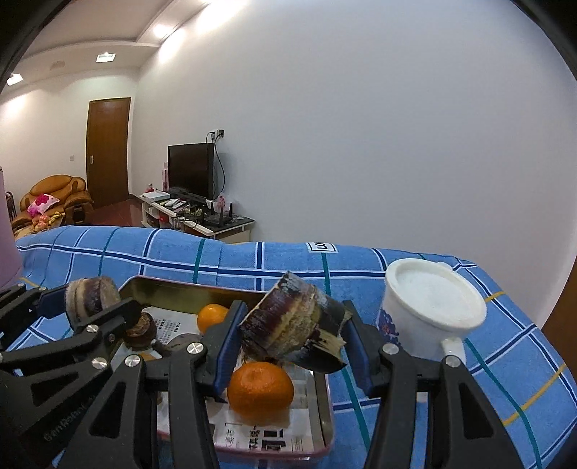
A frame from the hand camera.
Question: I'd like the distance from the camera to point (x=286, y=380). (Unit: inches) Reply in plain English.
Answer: The estimated depth of point (x=286, y=380) from the camera is 5.3 inches.

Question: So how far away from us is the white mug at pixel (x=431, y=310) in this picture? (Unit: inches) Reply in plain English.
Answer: Looking through the camera, the white mug at pixel (x=431, y=310) is about 5.1 inches away.

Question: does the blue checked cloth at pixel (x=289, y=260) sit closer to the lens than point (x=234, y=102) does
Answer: yes

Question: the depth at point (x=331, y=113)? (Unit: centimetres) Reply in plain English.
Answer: The distance from the camera to point (x=331, y=113) is 103.4 centimetres.

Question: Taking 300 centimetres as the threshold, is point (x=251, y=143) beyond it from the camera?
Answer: no

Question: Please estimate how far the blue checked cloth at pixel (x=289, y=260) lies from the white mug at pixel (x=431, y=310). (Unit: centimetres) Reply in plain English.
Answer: The blue checked cloth at pixel (x=289, y=260) and the white mug at pixel (x=431, y=310) are 17.2 centimetres apart.

